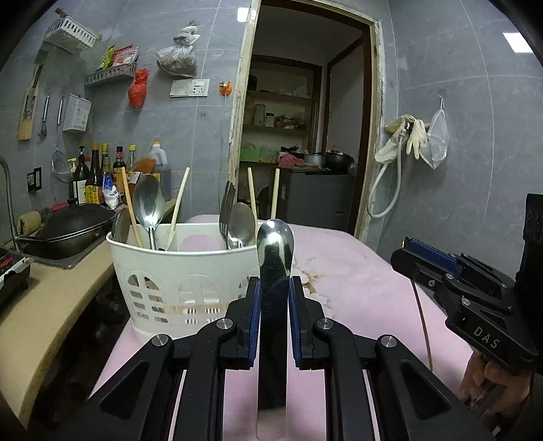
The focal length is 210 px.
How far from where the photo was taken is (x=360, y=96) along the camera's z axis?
1.288 meters

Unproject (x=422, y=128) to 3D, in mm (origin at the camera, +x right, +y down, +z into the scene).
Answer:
(664, -414, 691)

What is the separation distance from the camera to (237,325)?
79 mm

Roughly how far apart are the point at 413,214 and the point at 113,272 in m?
1.136

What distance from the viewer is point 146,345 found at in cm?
6.0

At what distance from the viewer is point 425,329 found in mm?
223

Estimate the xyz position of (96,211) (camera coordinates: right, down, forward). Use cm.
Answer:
(-50.6, -3.4, 45.6)

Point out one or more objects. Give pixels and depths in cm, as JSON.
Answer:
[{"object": "silver spoon", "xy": [274, 251], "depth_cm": 12.1}, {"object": "pink-covered table", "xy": [357, 272], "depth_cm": 39.1}]

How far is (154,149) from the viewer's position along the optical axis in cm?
74.3

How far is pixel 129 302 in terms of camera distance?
169 millimetres

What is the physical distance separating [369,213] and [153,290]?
100.5cm

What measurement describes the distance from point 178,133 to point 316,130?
162.0 centimetres

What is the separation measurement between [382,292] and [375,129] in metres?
0.957

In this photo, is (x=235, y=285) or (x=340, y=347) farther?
(x=235, y=285)

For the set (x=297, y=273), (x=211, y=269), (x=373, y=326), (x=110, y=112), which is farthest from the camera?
(x=110, y=112)

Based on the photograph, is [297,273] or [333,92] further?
[333,92]

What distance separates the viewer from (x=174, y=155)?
82.9cm

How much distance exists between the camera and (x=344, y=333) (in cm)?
7.0
